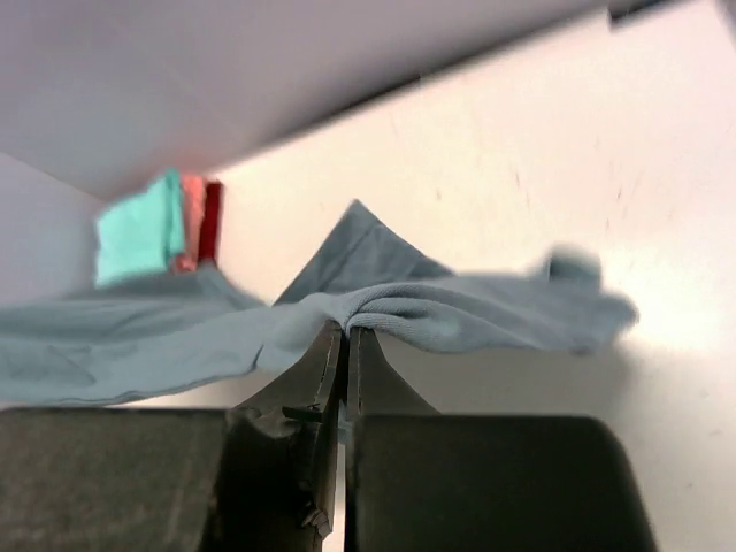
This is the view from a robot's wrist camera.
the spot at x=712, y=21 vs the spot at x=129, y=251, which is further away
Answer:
The farther one is the spot at x=129, y=251.
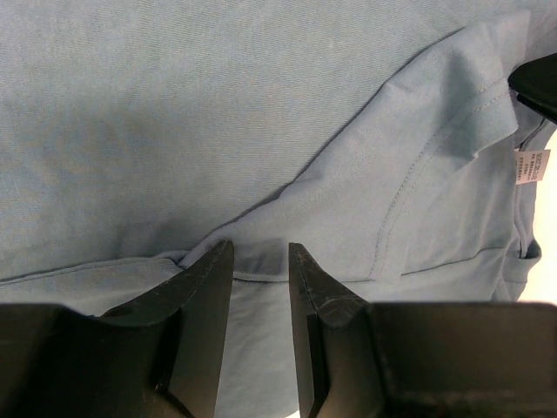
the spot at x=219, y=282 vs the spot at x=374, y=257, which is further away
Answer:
The farther one is the spot at x=374, y=257.
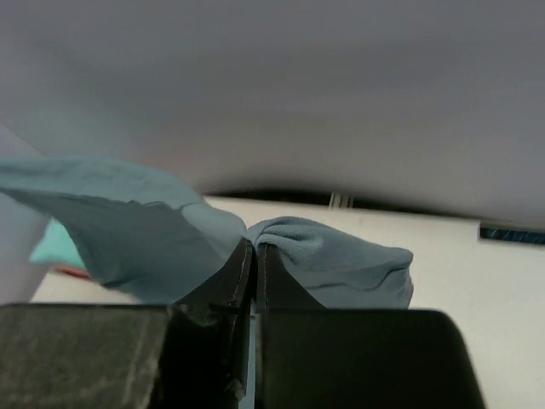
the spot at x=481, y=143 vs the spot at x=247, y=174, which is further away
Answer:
The farther one is the spot at x=247, y=174.
